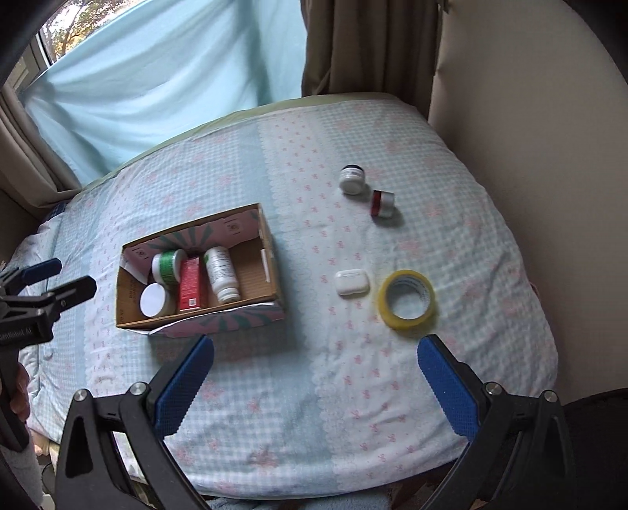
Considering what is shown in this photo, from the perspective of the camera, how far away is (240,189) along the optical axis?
52.9 cm

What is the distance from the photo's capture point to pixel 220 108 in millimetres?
806

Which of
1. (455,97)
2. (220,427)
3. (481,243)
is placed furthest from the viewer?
(455,97)

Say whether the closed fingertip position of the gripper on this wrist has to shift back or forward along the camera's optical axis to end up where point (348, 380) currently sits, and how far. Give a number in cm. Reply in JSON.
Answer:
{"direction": "forward", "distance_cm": 22.8}

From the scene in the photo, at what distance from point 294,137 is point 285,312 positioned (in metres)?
0.468

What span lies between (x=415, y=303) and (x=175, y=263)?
447 millimetres

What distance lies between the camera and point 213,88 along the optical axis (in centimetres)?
70.9

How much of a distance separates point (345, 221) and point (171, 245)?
1.178 feet

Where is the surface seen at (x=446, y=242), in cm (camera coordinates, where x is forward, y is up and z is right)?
(43.8, 5.4, 26.9)

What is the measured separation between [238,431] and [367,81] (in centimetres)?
109.2

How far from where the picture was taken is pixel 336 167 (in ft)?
1.755

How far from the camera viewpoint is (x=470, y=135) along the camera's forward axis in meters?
0.608

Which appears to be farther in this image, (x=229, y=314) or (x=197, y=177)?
(x=197, y=177)

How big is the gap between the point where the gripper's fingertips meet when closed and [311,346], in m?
0.275

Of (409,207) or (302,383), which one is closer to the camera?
(302,383)

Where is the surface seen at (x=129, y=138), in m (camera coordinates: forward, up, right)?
(0.739, 0.603, -0.860)

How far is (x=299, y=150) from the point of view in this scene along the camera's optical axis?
0.567m

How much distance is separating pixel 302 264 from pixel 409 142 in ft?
1.500

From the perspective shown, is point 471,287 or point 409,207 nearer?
point 471,287

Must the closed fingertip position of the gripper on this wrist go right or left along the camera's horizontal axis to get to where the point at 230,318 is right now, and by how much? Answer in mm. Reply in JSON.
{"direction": "left", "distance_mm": 132}

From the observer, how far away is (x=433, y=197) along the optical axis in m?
0.481

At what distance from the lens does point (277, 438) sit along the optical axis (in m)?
0.319

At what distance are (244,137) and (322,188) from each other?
1.058 feet

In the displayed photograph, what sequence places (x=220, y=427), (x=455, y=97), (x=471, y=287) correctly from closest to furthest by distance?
(x=220, y=427)
(x=471, y=287)
(x=455, y=97)

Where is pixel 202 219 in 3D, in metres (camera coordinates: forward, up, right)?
(0.387, 0.086, -0.198)

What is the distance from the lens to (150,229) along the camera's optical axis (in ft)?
1.672

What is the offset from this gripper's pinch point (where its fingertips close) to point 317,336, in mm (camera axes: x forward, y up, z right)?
(265, -78, 3)
